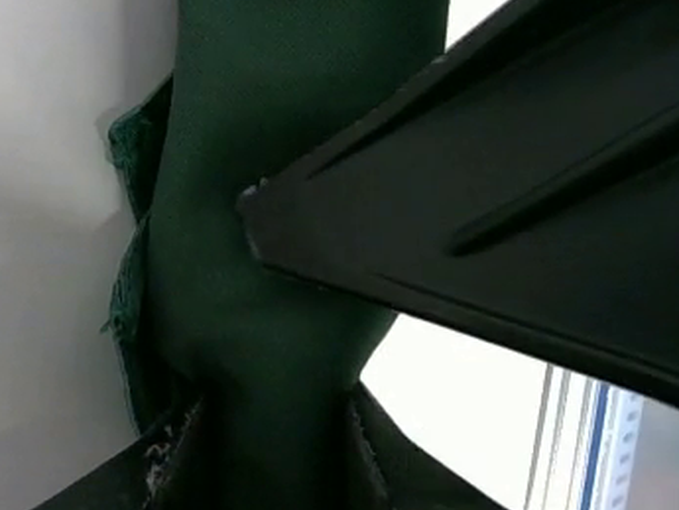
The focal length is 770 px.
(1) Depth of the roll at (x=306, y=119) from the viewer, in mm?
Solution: around 130 mm
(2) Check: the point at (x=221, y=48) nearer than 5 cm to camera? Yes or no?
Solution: no
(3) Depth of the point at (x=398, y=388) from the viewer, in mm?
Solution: around 216 mm
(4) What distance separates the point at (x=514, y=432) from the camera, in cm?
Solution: around 29.0 cm
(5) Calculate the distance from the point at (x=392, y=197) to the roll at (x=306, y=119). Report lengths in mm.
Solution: around 25 mm
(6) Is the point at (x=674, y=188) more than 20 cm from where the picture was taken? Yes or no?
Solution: no
